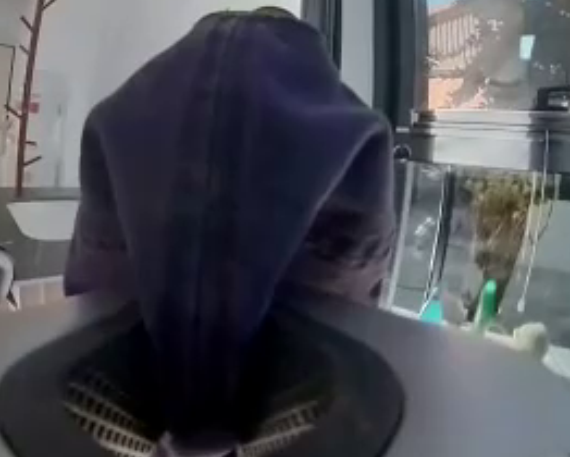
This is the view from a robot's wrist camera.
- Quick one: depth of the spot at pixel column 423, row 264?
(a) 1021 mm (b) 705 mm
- (a) 1021 mm
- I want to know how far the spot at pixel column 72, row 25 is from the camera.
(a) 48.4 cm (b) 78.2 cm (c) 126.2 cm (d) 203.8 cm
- (c) 126.2 cm
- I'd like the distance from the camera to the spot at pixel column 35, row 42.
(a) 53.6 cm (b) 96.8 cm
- (b) 96.8 cm
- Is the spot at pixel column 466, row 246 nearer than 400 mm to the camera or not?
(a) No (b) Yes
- (a) No
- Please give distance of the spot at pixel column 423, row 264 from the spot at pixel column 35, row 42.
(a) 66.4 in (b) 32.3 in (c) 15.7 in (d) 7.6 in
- (a) 66.4 in
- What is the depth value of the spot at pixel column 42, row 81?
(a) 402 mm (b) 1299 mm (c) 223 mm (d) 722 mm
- (b) 1299 mm
